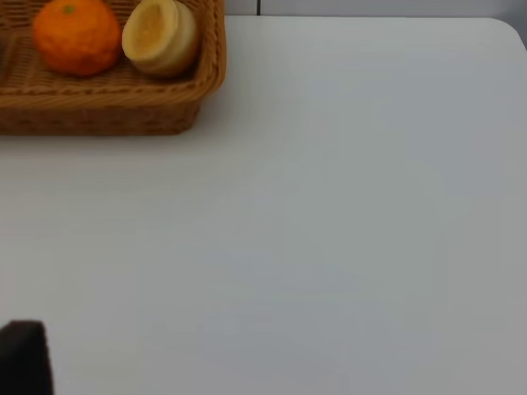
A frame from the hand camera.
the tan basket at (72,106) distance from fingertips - 0.405 meters
